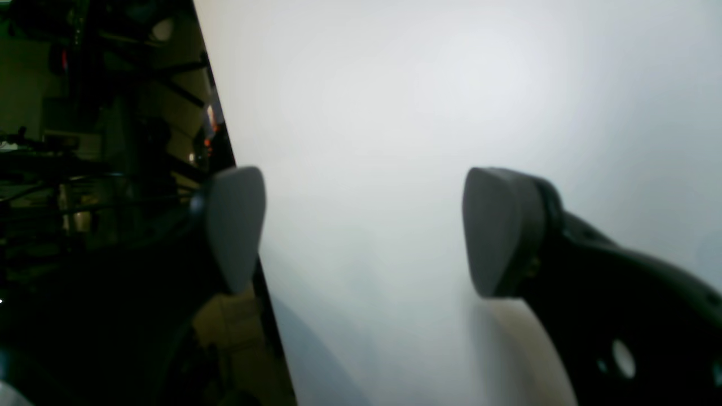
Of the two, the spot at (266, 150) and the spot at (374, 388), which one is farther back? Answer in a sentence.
I think the spot at (266, 150).
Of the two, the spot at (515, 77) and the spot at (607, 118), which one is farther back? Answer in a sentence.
I think the spot at (515, 77).
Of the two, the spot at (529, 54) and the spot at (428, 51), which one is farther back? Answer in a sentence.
I think the spot at (428, 51).
